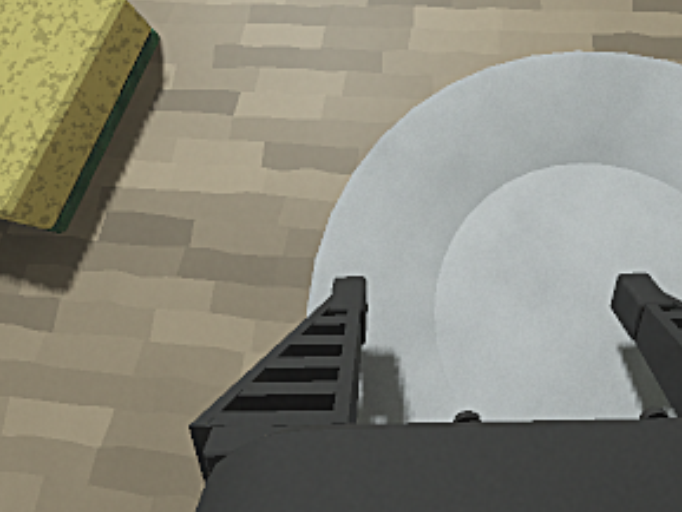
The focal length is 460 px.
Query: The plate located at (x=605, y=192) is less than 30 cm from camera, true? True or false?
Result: true
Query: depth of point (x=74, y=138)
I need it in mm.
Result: 193 mm
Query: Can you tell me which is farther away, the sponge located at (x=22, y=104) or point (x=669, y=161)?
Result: the sponge located at (x=22, y=104)
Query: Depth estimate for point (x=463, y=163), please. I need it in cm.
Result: 16.6 cm
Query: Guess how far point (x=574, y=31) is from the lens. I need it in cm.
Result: 17.6 cm
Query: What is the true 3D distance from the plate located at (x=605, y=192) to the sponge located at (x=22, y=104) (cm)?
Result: 22.3 cm
